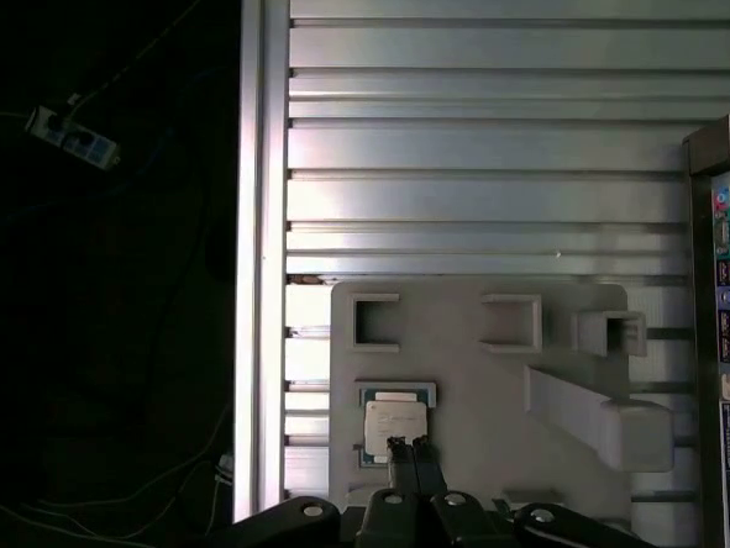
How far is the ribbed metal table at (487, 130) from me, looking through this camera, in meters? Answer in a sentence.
The ribbed metal table at (487, 130) lies at roughly 0.372 metres from the camera.
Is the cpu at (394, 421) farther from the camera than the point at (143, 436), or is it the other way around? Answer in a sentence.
Of the cpu at (394, 421) and the point at (143, 436), the camera is farther from the point at (143, 436).
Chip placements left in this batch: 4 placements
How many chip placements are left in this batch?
There are 4 placements left in this batch.
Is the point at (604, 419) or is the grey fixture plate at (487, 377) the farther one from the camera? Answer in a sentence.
Of the point at (604, 419) and the grey fixture plate at (487, 377), the camera is farther from the grey fixture plate.
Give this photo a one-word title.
Gripping
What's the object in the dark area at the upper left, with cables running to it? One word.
Powerstrip
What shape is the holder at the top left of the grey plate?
It's a squared-off C shape, open on the right side.
